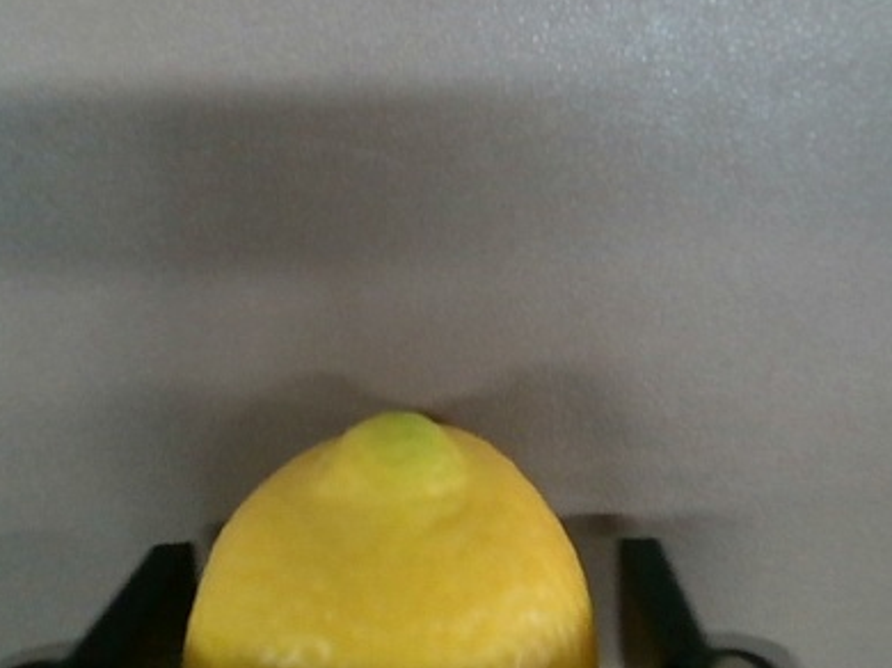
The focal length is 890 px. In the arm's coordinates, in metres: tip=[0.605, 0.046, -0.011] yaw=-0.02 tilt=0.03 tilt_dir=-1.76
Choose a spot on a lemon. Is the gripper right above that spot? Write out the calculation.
Lemon: at (392, 634)
Where the gripper would land: (407, 570)
Error right in the picture ~ 0.001 m
Error up in the picture ~ 0.017 m, ignoring height (the point only appears below the landing spot because of the viewpoint)
Picture right, in the arm's axes = (cos(yaw), sin(yaw)) = (cos(-0.02), sin(-0.02)) = (1.000, -0.020)
Picture up, in the arm's axes = (-sin(yaw), cos(yaw)) = (0.020, 1.000)
Move = error right * picture right + error up * picture up = 0.001 * (1.000, -0.020) + 0.017 * (0.020, 1.000) = (0.001, 0.017) m
New position = tip + move = (0.605, 0.046) + (0.001, 0.017) = (0.606, 0.063) m
Distance to move = sqrt(0.001**2 + 0.017**2) = 0.017 m
Lined up (within 0.02 m)? 0.017 < 0.02, so yes
